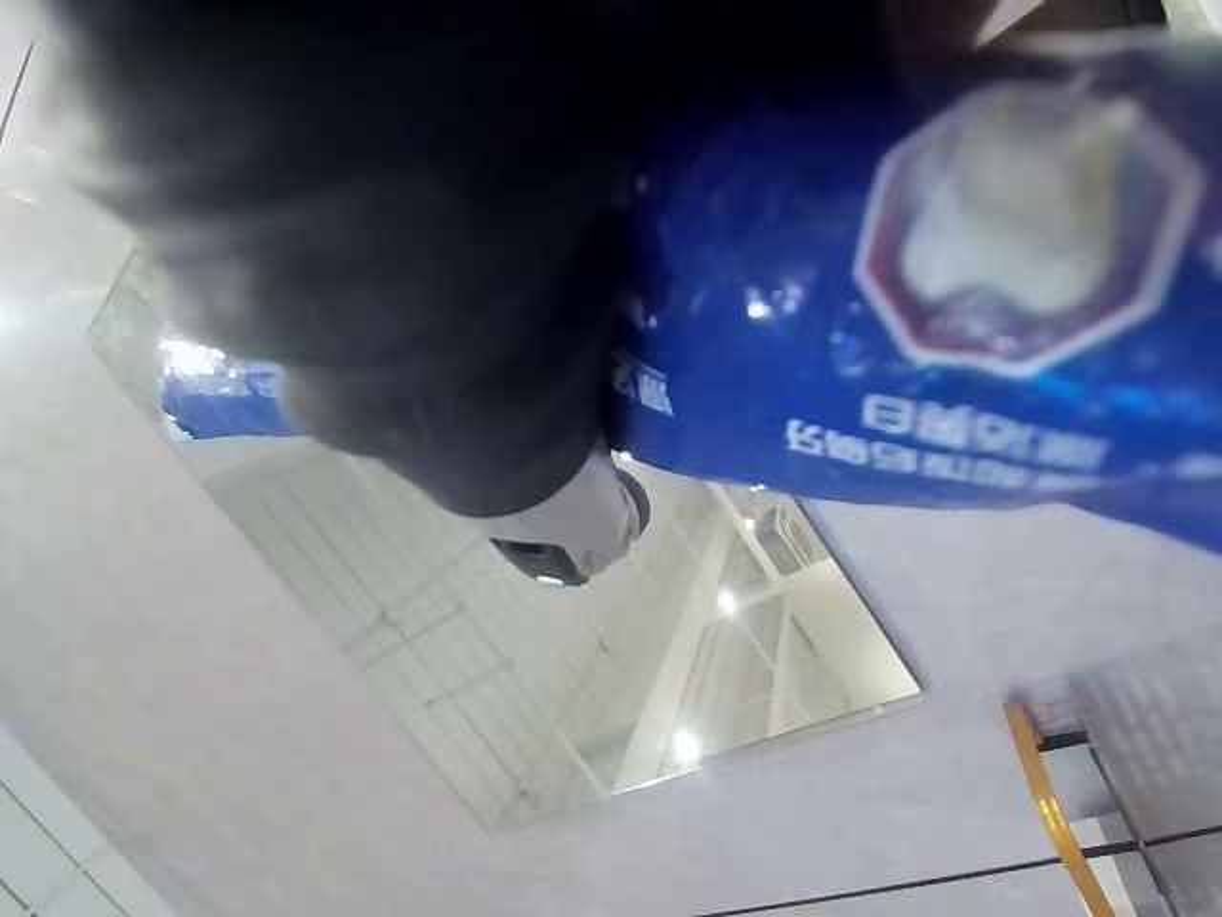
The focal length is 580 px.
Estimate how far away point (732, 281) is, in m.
0.06
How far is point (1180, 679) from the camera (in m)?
0.43
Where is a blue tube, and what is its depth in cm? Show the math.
Position in the image: (955, 381)
Edge pixels: (916, 88), (916, 505)
Apparent span = 505 - 88 = 417 px
True span ≈ 4.2 cm
Depth = focal length * true span / apparent span = 580 * 4.2 / 417 = 5.8 cm
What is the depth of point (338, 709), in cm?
77.3
